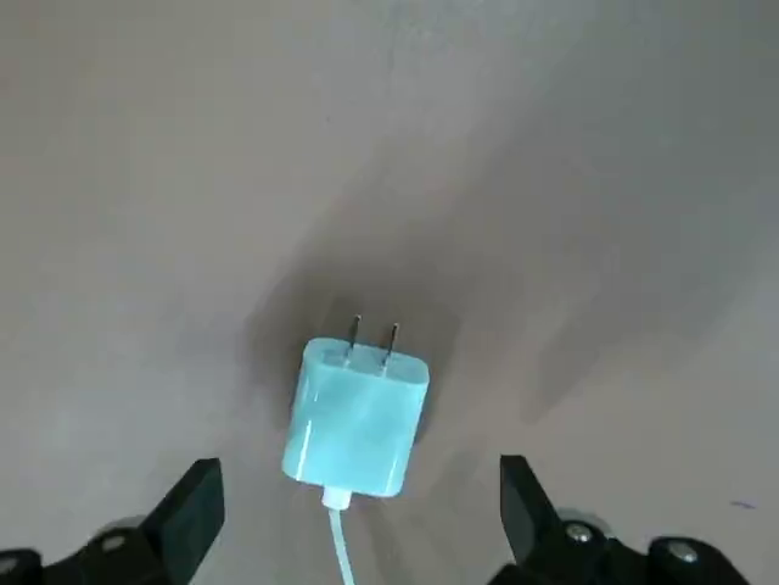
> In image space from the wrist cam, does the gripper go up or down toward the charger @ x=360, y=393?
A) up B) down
A
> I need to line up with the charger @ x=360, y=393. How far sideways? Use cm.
left: 0.1 centimeters
